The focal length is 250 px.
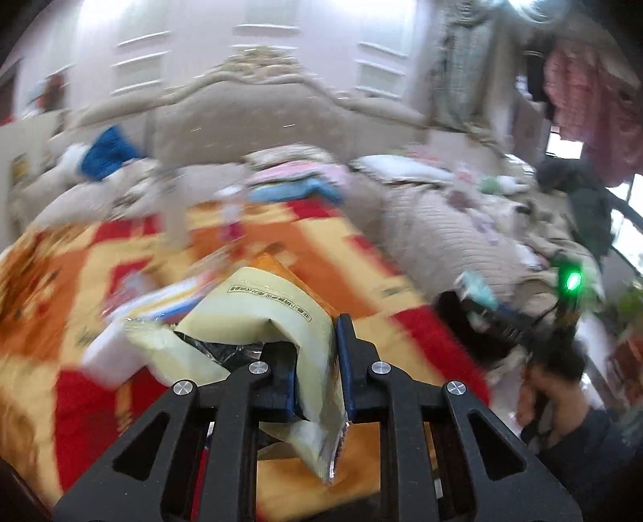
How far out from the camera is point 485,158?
1.37 meters

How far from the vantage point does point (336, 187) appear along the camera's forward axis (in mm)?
1133

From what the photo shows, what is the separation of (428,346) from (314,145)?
1.59 metres

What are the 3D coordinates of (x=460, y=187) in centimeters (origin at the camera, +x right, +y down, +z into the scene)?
(80.1, -42.0, 117.6)

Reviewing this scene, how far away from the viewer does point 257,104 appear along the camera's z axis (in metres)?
1.33

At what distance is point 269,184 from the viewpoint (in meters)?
1.10

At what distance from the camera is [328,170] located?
1.16 metres

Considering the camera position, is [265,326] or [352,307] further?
[352,307]

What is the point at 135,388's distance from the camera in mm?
205

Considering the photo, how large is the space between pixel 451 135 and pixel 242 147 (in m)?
1.66

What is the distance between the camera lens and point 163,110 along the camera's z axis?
3.960 ft

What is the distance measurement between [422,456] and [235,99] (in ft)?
5.70

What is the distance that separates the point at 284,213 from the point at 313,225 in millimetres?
92

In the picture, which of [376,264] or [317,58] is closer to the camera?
[376,264]

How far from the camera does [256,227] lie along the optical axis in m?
0.55

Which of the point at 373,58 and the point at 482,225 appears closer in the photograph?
the point at 482,225

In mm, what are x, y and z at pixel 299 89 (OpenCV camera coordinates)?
(-124, -1190, 1405)
